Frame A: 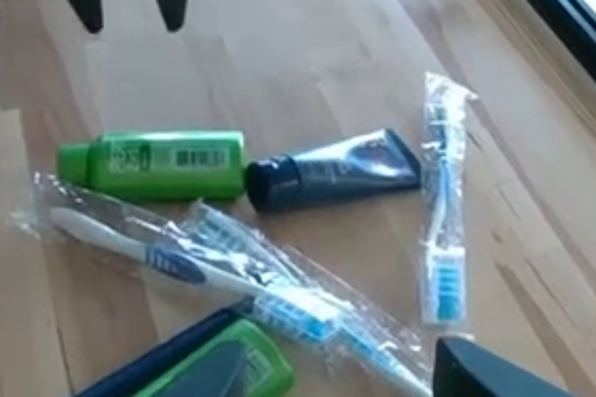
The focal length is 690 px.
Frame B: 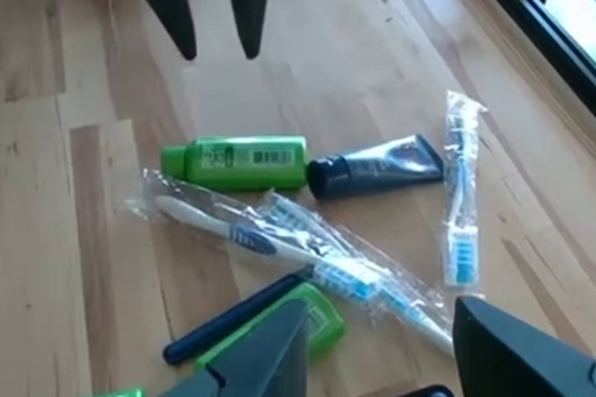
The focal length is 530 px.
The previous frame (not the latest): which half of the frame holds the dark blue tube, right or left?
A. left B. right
A. left
